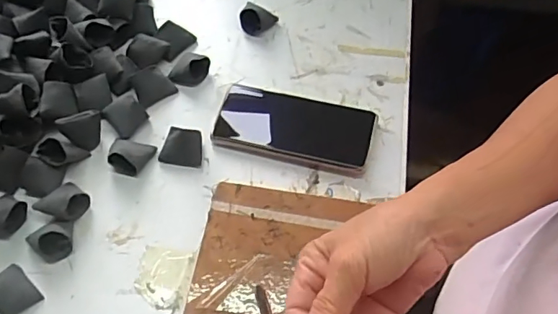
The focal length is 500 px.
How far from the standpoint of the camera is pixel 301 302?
30.6 cm

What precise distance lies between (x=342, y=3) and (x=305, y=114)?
0.570 feet

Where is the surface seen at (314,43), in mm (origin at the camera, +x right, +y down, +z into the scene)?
(42, -132, 585)

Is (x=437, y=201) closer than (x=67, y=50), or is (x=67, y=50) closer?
(x=437, y=201)

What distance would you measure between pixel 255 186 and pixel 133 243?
12.8 cm

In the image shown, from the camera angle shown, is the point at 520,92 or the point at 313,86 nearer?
the point at 313,86

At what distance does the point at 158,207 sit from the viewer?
48.6cm

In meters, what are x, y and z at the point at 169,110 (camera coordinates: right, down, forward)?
(-0.119, -0.051, 0.539)

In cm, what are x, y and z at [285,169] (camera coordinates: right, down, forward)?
(0.7, 1.3, 50.2)

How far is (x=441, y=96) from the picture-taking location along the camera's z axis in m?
1.048

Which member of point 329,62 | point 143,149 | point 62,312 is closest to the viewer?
point 62,312

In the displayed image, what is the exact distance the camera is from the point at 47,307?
1.430ft

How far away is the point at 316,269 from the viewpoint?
30.8 centimetres

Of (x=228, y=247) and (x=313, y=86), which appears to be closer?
(x=228, y=247)

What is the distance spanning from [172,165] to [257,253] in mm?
131

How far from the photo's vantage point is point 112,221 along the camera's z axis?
47.8 centimetres

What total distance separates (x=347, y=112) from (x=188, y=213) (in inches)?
7.62

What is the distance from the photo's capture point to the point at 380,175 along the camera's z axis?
49.3cm

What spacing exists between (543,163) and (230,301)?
10.51 inches

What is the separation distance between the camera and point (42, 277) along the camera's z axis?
0.449 m

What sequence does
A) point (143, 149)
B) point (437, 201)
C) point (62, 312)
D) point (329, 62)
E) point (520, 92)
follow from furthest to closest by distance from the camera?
1. point (520, 92)
2. point (329, 62)
3. point (143, 149)
4. point (62, 312)
5. point (437, 201)

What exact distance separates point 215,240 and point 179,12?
0.305 m

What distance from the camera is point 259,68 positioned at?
571mm
